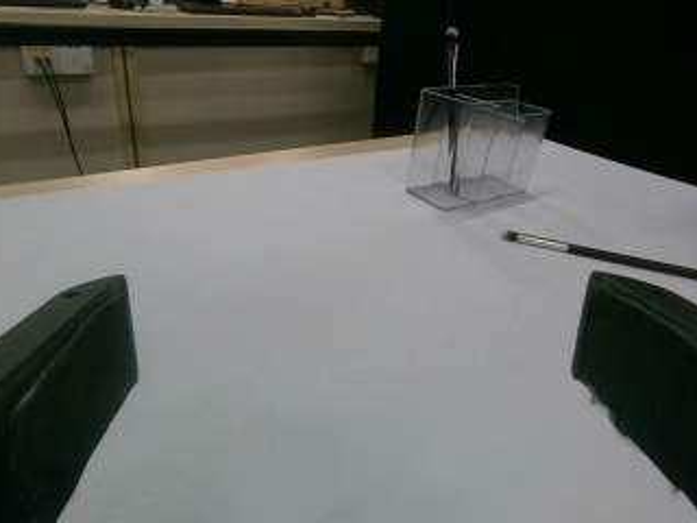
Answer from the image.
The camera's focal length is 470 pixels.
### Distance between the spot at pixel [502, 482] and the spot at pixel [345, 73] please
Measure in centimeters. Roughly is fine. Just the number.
181

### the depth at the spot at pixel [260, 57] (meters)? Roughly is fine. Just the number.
1.58

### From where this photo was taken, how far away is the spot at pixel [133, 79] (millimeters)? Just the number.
1377

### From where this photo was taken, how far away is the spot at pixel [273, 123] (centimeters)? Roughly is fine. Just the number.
172

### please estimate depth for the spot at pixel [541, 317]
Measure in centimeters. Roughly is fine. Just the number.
32

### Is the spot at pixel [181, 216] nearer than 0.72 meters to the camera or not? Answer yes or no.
Yes.

